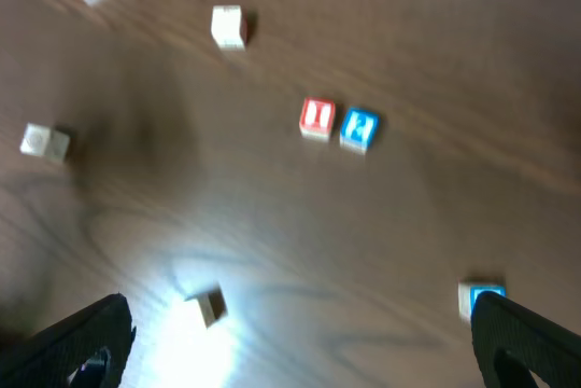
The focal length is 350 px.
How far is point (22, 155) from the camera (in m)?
0.408
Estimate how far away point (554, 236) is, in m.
0.335
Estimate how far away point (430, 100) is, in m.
0.365
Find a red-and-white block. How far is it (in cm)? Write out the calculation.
Position in the image: (316, 119)
Endpoints: (313, 138), (321, 99)
Size in the image = sqrt((321 - 313)**2 + (138 - 99)**2) = 40 px
Physical size ~ 3.9 cm
Distance from the camera = focal length * physical size / size in the image = 350 * 3.9 / 40 = 34.1 cm
